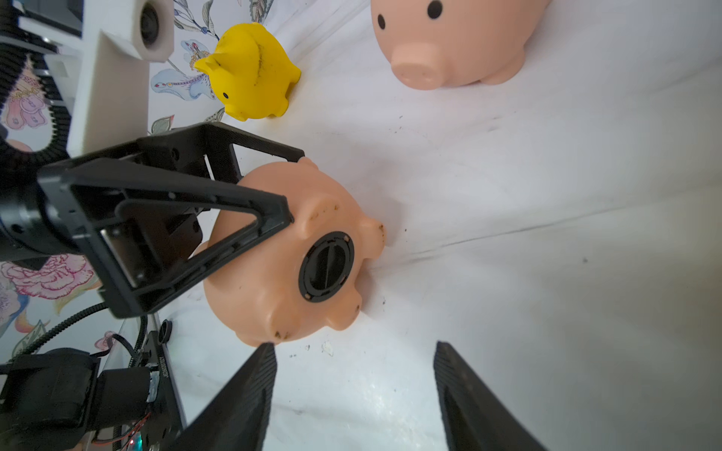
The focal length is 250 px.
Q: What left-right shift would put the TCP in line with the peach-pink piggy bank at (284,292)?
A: 35 mm to the left, more or less.
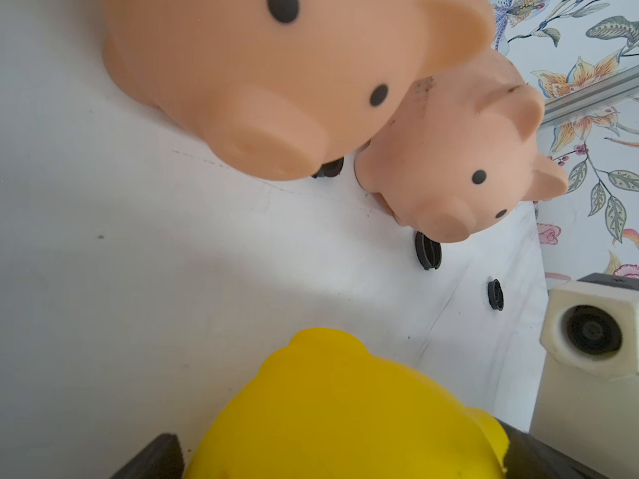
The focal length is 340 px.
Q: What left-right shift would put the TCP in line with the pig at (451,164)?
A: 56 mm to the right, more or less.
